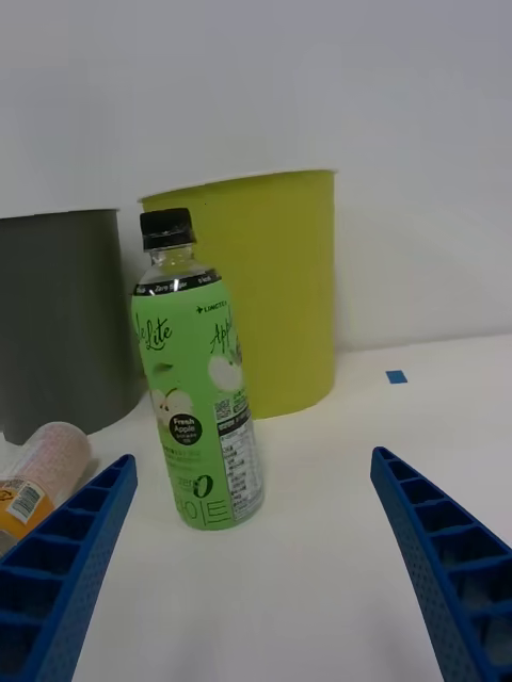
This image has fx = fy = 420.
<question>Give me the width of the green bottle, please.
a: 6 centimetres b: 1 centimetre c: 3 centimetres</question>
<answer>a: 6 centimetres</answer>
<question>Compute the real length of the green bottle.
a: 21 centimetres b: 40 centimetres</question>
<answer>a: 21 centimetres</answer>
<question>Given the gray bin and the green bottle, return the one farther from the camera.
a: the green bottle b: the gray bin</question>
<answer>b: the gray bin</answer>
